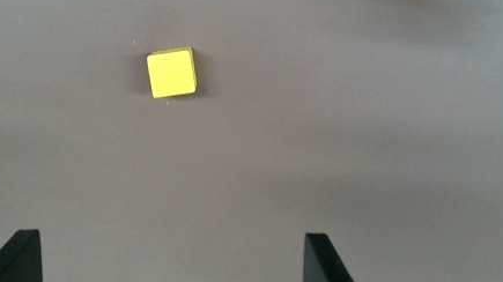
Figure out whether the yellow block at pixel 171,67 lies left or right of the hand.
Left.
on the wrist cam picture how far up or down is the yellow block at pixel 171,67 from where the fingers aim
3.5 cm up.
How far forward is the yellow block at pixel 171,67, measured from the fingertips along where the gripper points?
About 35.1 cm.
